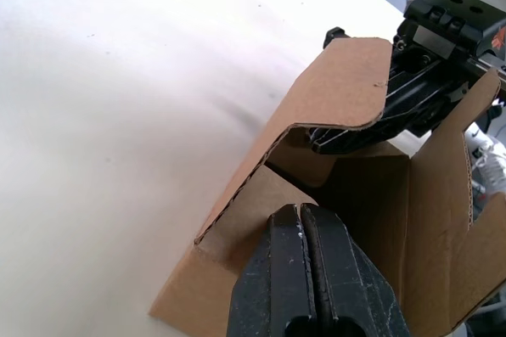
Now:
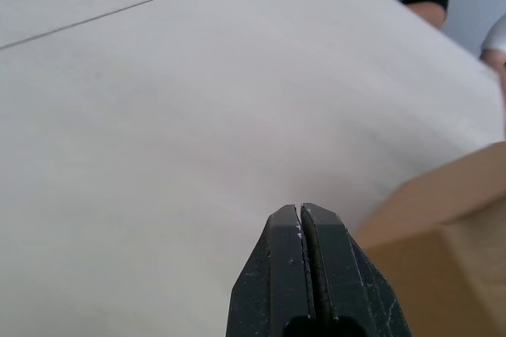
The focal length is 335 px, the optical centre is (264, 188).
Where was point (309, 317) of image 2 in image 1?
on the gripper
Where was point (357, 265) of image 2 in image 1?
on the gripper
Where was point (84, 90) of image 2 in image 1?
out of view
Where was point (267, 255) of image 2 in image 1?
on the gripper
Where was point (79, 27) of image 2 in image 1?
out of view
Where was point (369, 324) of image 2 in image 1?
on the gripper
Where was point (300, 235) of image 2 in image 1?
on the gripper
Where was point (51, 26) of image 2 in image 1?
out of view
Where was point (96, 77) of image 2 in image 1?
out of view
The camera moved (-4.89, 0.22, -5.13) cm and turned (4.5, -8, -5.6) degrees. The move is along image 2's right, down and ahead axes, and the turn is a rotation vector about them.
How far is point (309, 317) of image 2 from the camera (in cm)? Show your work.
Match in image 1: it moves with the camera, so can't triangulate
Estimated depth ~ 5.7 cm
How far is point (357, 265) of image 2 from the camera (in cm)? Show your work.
Match in image 1: it moves with the camera, so can't triangulate
Estimated depth ~ 6.6 cm
